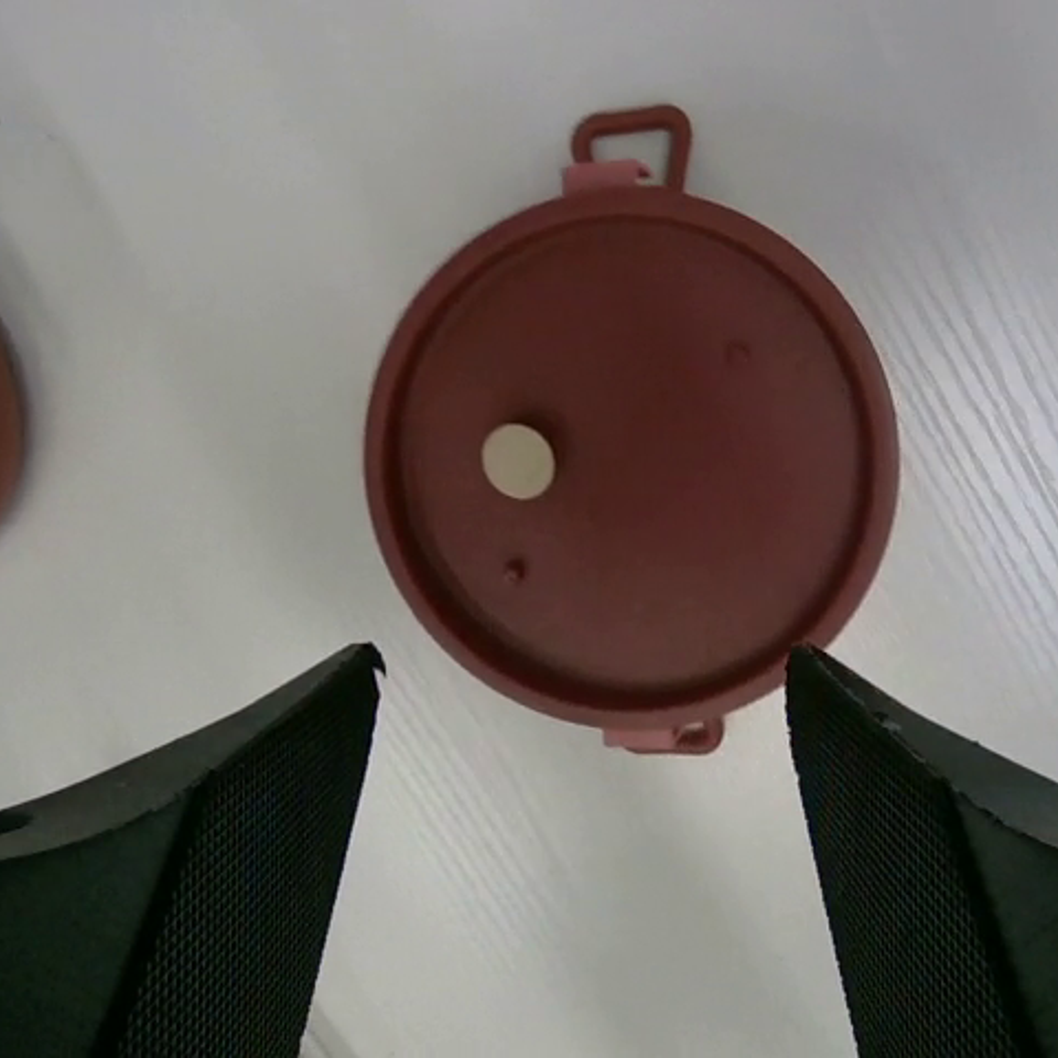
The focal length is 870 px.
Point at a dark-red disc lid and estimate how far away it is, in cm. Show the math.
Pixel: (697, 523)
Endpoints: (426, 623), (836, 289)
Size in pixels = √((836 − 426)² + (623 − 289)²) = 529 px
Real size ≈ 14.5 cm
Distance = focal length × real size ÷ size in pixels = 870 × 14.5 ÷ 529 = 23.8 cm
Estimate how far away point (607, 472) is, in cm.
24.0
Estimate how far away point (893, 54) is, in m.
0.26
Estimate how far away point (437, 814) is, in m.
0.34
